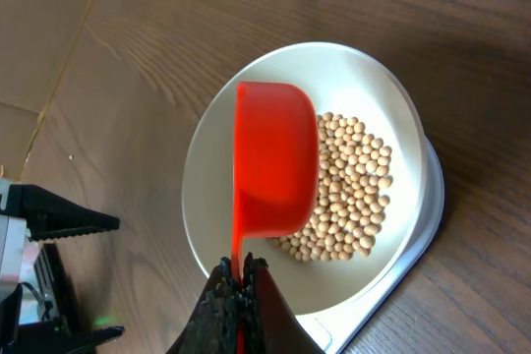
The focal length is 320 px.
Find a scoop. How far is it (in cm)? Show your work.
Location: (276, 144)
Opposite edges: (233, 180), (317, 182)
Span in pixels = √((317 - 233)² + (182 - 180)²) = 84 px
Physical span ≈ 2.7 cm
Distance from the camera = focal length · physical span / span in pixels = 320 · 2.7 / 84 = 10.3 cm
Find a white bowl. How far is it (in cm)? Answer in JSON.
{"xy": [348, 84], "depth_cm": 20.7}
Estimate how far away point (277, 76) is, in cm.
22.8
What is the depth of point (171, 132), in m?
0.45
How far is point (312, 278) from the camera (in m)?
0.22
